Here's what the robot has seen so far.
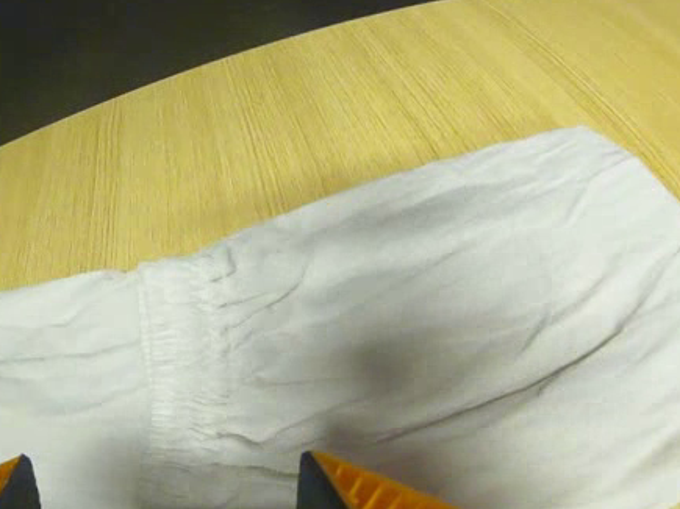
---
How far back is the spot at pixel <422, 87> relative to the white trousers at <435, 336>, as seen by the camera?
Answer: 6.6 in.
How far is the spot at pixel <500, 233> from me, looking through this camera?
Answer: 10.4 in.
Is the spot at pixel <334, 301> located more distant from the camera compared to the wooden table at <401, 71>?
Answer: No.
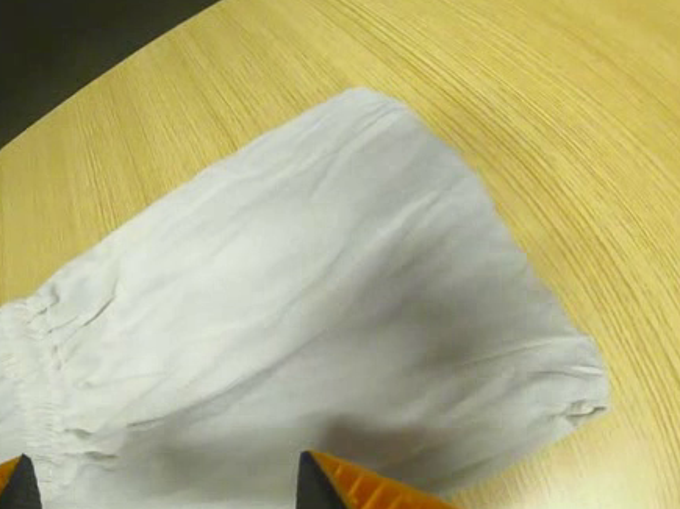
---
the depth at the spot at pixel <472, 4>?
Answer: 14.5 in.
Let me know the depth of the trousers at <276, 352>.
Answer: 9.6 in.
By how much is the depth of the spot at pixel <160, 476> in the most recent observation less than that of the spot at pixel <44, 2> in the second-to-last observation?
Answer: 4.1 in.
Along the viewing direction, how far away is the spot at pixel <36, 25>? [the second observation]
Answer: 14.6 in.
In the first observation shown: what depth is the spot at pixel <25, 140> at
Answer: 19.0 in.
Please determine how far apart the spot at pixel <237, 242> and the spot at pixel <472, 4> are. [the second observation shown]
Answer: 12.1 in.
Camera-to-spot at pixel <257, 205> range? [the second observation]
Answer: 11.2 in.
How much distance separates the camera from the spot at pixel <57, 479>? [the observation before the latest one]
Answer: 9.3 in.
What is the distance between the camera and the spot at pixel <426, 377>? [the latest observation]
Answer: 8.5 in.
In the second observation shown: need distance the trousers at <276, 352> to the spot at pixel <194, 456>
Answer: 2.9 in.
